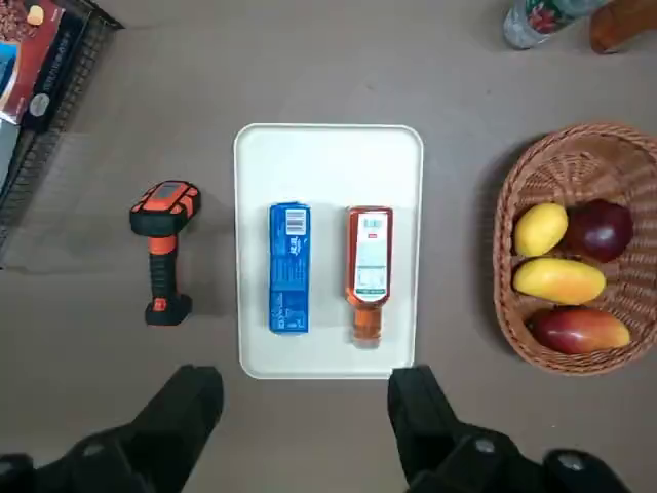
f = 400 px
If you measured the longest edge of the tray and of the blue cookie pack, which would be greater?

The tray comes out bigger.

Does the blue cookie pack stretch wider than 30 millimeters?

Yes

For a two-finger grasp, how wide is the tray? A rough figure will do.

It's about 270 millimeters across.

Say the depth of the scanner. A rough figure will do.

It's roughly 492 millimeters from the lens.

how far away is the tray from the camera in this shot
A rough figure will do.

Approximately 563 millimeters.

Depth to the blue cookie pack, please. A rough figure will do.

Approximately 534 millimeters.

